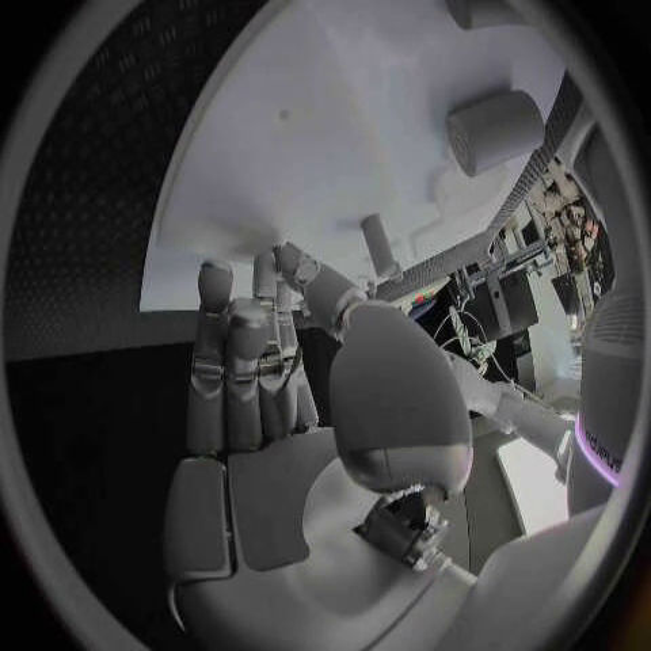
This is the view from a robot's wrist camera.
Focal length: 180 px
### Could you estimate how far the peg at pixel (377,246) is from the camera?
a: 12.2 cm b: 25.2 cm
a

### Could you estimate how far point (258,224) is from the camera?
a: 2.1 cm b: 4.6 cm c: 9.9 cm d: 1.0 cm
c

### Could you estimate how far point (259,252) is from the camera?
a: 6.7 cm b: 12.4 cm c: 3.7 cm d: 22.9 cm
b

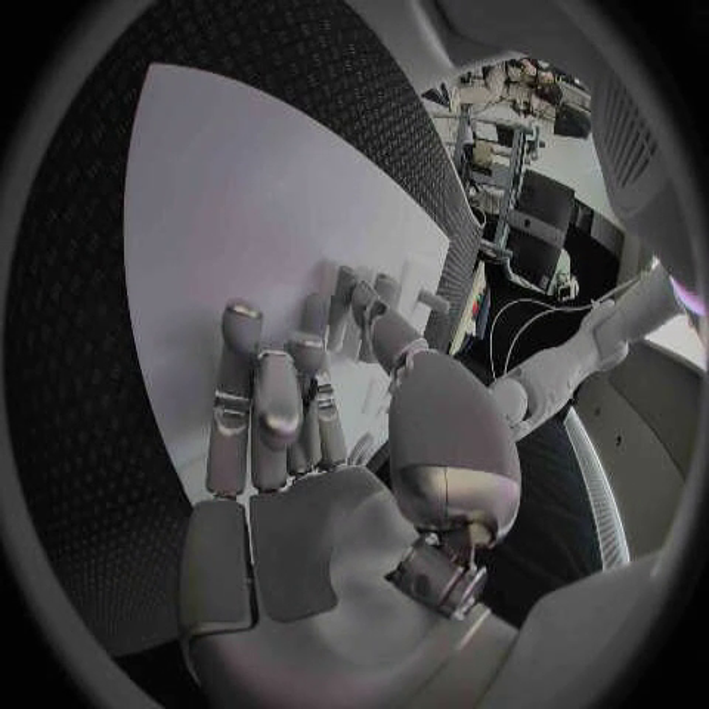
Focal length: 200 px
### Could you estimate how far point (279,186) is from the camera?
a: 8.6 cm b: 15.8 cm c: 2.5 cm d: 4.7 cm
a

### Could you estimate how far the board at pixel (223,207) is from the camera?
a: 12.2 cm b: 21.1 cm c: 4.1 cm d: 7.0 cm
d

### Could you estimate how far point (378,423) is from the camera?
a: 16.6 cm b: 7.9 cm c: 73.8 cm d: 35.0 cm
d

